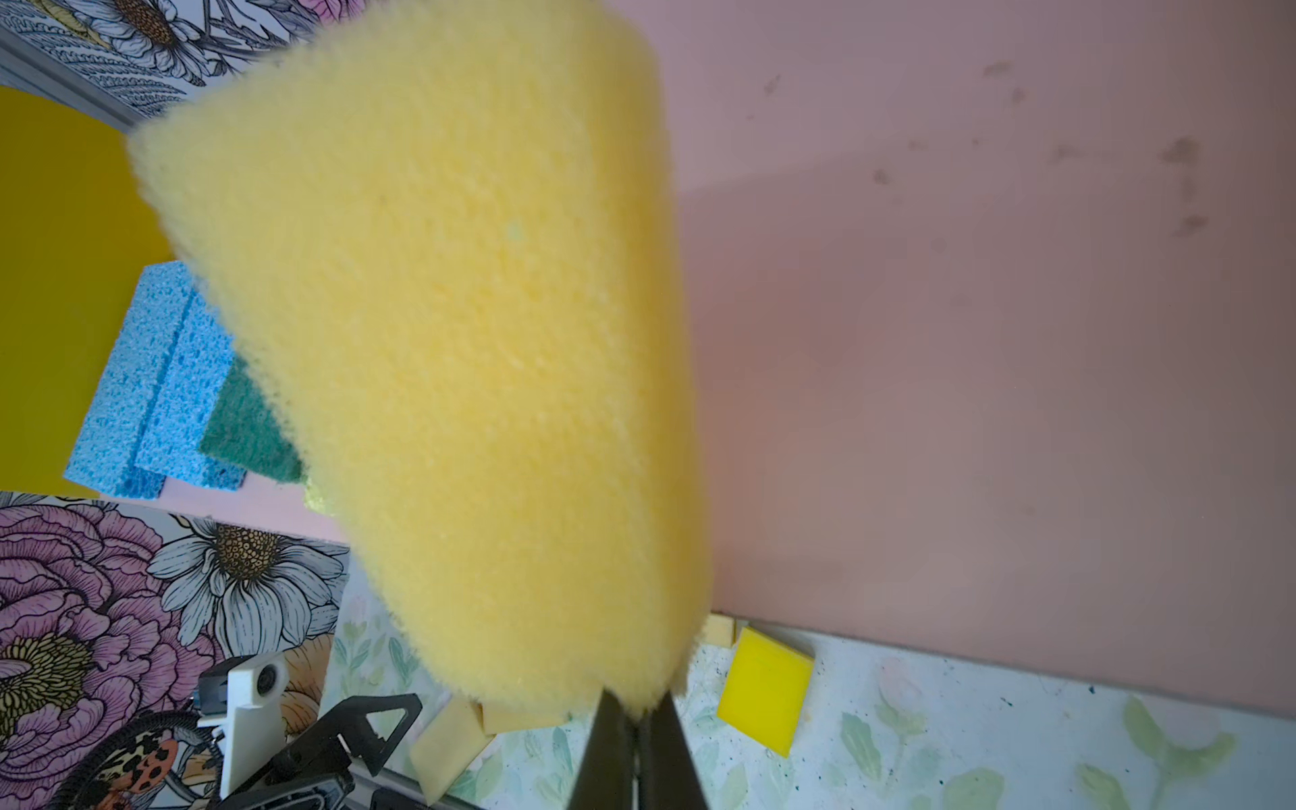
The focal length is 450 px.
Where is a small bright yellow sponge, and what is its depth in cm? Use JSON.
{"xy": [767, 684], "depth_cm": 43.6}
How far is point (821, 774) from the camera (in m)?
0.425
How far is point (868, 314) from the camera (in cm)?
10.6
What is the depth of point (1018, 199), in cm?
9.8
